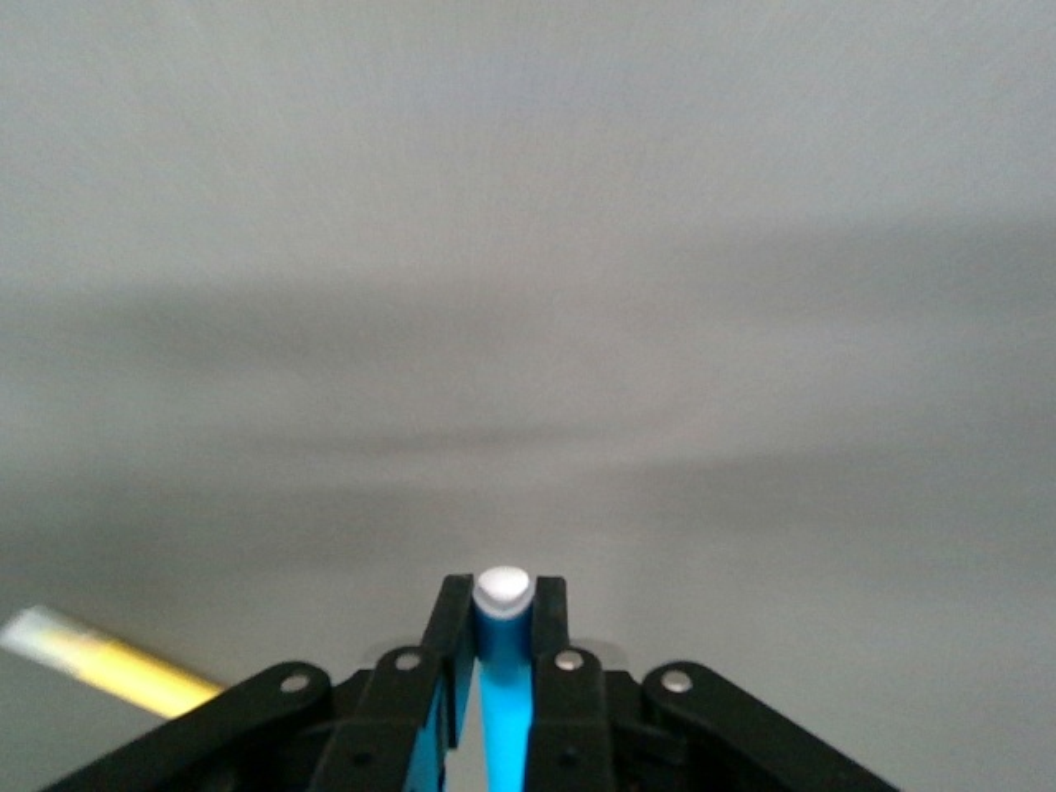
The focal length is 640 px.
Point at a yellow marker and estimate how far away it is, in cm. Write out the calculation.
Position in the image: (98, 659)
Edge pixels: (99, 688), (121, 638)
Apparent size = √((121 - 99)² + (688 - 638)²) = 55 px
Actual size ≈ 2.2 cm
Depth = focal length × actual size / apparent size = 640 × 2.2 / 55 = 25.6 cm
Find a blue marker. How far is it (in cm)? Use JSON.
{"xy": [504, 677], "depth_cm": 15.1}
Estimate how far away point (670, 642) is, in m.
0.28
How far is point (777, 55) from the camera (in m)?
0.20
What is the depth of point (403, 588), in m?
0.27
